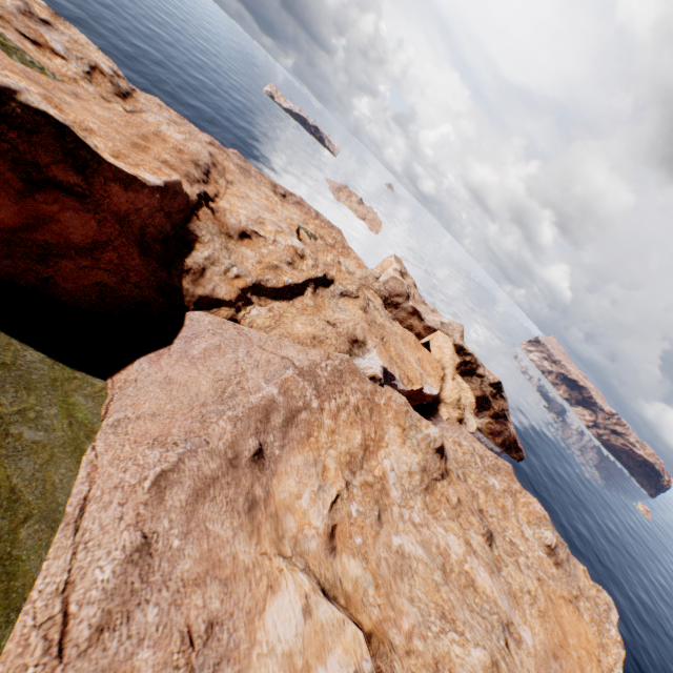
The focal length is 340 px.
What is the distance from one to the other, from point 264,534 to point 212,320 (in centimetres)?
1615

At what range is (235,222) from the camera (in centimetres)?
3531

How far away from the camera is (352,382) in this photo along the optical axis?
2858cm

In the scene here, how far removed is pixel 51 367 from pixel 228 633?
13.2m

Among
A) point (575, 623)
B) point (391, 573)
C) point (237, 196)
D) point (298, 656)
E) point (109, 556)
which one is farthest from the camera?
point (237, 196)

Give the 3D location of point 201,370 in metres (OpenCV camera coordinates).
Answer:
(-8.53, 2.16, 21.25)

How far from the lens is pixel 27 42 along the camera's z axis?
25453mm

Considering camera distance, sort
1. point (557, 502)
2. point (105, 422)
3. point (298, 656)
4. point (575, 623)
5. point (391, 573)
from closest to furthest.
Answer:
point (298, 656)
point (105, 422)
point (391, 573)
point (575, 623)
point (557, 502)

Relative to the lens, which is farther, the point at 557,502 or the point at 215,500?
the point at 557,502

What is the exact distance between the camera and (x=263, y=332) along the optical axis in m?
30.2

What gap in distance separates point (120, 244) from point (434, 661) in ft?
90.5

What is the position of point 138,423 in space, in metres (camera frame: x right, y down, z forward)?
(-9.66, 4.23, 16.41)

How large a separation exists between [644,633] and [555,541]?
48034 mm

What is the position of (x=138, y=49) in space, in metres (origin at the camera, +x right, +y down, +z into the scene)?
(-47.05, -68.02, 79.88)

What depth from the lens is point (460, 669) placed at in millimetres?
16688

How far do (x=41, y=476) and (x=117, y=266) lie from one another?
12101 millimetres

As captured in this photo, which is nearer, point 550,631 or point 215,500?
point 215,500

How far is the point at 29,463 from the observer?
39.1 feet

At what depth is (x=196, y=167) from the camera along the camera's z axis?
107ft

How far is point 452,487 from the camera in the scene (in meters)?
30.8

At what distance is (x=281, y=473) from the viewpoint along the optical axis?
1884 cm

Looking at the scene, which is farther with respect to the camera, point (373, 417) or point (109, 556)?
point (373, 417)

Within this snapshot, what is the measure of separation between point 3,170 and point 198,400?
1319cm
